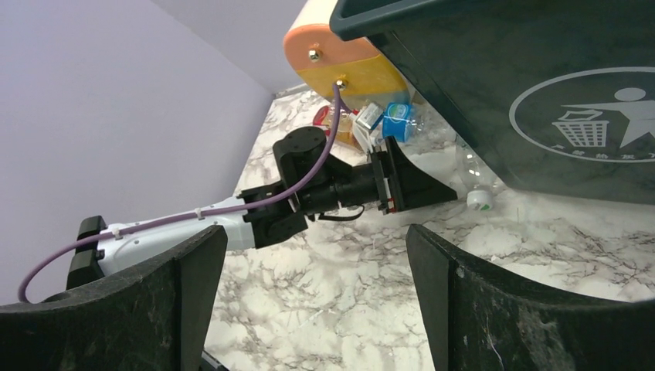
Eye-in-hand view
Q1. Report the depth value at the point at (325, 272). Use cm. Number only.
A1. 61.3

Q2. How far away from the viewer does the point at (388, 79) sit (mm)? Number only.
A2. 533

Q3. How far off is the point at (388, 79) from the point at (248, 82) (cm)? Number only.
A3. 64.7

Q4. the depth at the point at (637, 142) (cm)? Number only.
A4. 25.0

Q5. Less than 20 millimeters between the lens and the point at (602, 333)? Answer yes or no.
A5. No.

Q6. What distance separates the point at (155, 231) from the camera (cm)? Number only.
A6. 41.1

